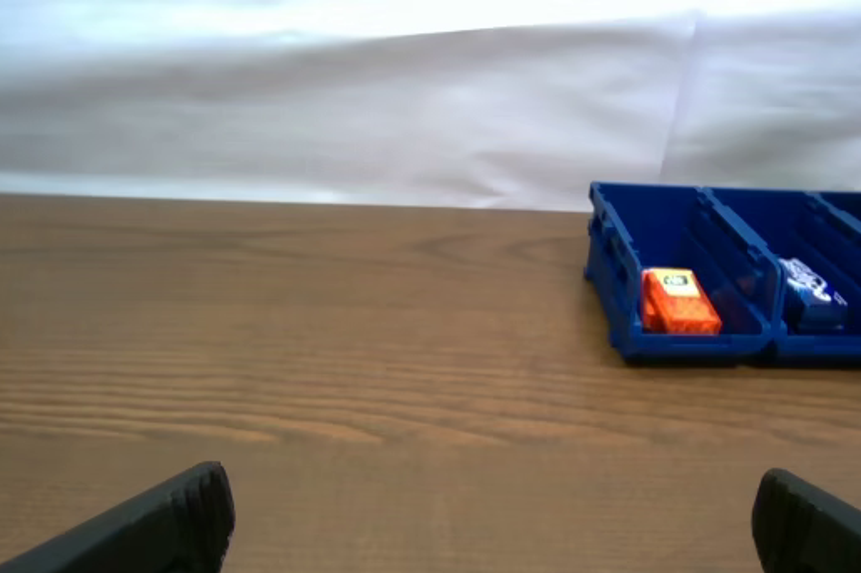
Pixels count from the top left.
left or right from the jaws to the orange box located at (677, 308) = right
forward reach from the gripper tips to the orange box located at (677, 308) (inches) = 10.6
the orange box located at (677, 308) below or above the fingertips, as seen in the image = above
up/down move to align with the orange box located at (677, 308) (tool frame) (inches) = 3.8 down
